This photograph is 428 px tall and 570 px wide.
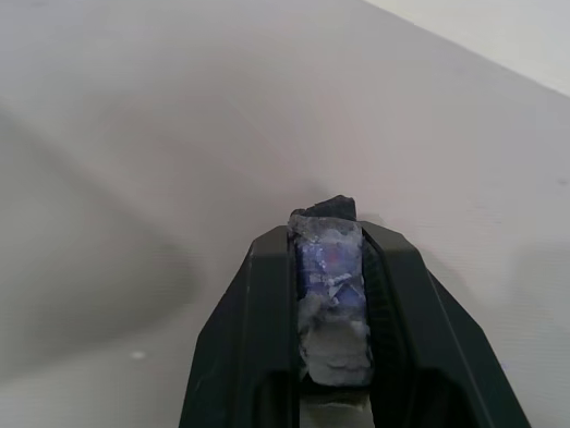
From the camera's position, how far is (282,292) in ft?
0.221

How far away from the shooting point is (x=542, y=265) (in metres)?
0.110

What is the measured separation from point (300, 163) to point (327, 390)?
7.0 centimetres

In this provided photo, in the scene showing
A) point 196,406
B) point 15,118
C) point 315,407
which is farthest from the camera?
point 15,118

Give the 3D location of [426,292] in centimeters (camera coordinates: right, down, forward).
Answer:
(2.2, 1.2, 6.8)

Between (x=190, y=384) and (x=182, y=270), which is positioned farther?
(x=182, y=270)

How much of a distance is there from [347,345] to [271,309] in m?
0.014

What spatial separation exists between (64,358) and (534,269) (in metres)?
0.116

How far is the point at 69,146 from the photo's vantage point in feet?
0.415

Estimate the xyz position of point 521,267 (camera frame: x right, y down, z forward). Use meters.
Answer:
(0.061, 0.014, 0.110)

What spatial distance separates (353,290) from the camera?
7.4cm

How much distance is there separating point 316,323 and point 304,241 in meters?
0.018

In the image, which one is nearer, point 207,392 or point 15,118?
point 207,392

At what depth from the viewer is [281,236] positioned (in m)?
0.085

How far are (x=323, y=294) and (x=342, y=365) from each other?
0.47 inches

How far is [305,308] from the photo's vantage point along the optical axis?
0.072 metres

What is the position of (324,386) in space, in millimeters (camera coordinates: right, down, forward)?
(6, 28, 68)

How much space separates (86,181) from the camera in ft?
0.393

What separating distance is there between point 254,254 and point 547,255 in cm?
8.3

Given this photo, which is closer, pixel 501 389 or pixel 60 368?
pixel 501 389

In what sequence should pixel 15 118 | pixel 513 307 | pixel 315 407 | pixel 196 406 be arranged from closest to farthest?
1. pixel 196 406
2. pixel 315 407
3. pixel 513 307
4. pixel 15 118

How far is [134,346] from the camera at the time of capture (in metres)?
0.094

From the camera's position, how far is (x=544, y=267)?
0.110 metres
